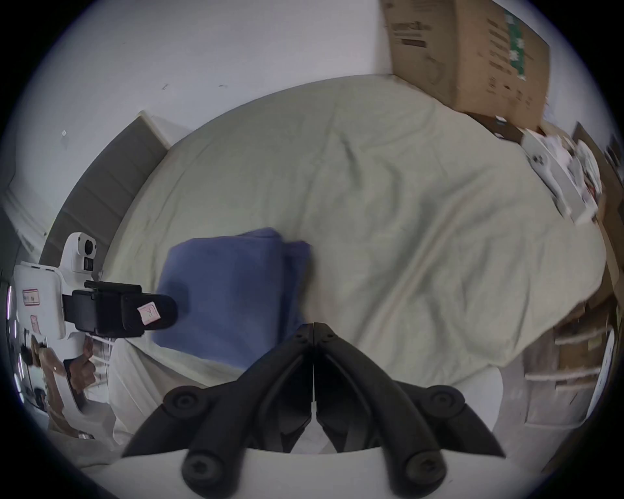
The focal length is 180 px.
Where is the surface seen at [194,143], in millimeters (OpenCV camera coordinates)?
(-552, -501, 661)

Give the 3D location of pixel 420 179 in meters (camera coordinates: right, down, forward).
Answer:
(0.170, -0.111, 0.245)

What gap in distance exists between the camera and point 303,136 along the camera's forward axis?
38.0cm

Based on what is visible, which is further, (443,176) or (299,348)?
(443,176)

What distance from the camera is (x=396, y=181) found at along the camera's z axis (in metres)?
0.253

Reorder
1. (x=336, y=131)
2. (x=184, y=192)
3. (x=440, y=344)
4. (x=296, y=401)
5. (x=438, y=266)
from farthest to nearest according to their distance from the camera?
1. (x=184, y=192)
2. (x=336, y=131)
3. (x=438, y=266)
4. (x=440, y=344)
5. (x=296, y=401)

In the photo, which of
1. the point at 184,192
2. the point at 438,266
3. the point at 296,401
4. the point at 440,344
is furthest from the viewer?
the point at 184,192

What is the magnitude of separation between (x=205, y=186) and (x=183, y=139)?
2.866 feet

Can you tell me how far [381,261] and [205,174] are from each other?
1.586 ft

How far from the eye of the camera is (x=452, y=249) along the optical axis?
186 millimetres

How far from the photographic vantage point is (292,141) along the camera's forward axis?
38.1 cm

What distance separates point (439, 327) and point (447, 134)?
0.402 meters

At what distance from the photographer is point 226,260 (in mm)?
215

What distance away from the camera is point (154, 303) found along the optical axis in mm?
126

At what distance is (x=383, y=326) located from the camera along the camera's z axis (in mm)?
172

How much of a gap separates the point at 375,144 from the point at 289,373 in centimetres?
37.8

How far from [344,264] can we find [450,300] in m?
0.133

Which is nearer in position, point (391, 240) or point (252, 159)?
point (391, 240)

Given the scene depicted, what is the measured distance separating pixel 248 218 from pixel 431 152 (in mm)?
355

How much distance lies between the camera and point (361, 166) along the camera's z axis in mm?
284

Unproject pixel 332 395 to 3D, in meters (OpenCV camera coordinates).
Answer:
(0.009, 0.065, 0.066)

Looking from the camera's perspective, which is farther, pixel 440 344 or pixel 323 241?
pixel 323 241

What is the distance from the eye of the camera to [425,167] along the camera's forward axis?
255mm
